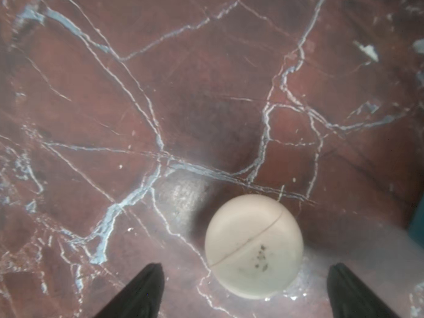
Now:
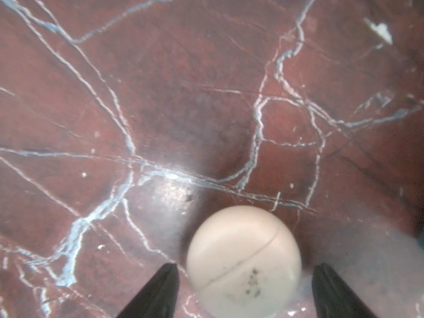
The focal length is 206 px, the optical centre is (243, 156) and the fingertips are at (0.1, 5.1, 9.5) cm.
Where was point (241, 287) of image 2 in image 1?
[251, 262]
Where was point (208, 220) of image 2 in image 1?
[222, 207]
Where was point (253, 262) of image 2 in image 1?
[261, 239]
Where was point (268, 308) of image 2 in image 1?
[273, 284]
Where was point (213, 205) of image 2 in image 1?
[226, 195]
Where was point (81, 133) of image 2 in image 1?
[121, 132]
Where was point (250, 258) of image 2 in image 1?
[258, 235]
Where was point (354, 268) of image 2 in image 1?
[350, 256]
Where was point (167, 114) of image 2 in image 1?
[191, 117]
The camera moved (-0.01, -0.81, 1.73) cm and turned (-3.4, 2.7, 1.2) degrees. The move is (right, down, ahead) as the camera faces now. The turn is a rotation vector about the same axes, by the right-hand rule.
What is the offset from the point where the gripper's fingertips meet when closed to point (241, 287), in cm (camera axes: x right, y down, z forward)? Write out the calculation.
Match in image 1: (251, 262)
Lens distortion: small
With the camera's turn undone = (251, 262) rotated by (3.4, -2.7, -1.2) degrees = (243, 247)
Parallax in y = 247 − 287 = -40 px
Pixels from centre = 247 − 156 = 91 px
Depth = (focal length × move down − pixels from centre × move ahead) ÷ parallax = (206 × (-0.81) − 91 × 1.73) ÷ (-40) = (-166.86 − 157.43) ÷ (-40) = -324.29 ÷ (-40) = 8.1 cm
Right of the camera ≈ -0.1 cm
Down from the camera ≈ 4.8 cm
Offset = (right, down, depth) − fingertips = (-0.1, 4.8, 8.1) − (0.1, 5.1, 9.5) = (-0.2, -0.3, -1.4) cm
Is that point where the fingertips would close? yes
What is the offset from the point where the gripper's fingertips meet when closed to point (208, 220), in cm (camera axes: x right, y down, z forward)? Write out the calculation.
Match in image 1: (222, 207)
Lens distortion: small
With the camera's turn undone = (222, 207) rotated by (3.4, -2.7, -1.2) degrees = (213, 195)
Parallax in y = 195 − 220 = -25 px
Pixels from centre = 195 − 156 = 39 px
Depth = (focal length × move down − pixels from centre × move ahead) ÷ parallax = (206 × (-0.81) − 39 × 1.73) ÷ (-25) = (-166.86 − 67.47) ÷ (-25) = -234.33 ÷ (-25) = 9.4 cm
Right of the camera ≈ -1.6 cm
Down from the camera ≈ 2.7 cm
Offset = (right, down, depth) − fingertips = (-1.6, 2.7, 9.4) − (0.1, 5.1, 9.5) = (-1.7, -2.4, -0.1) cm
Is that point where the fingertips would close? no
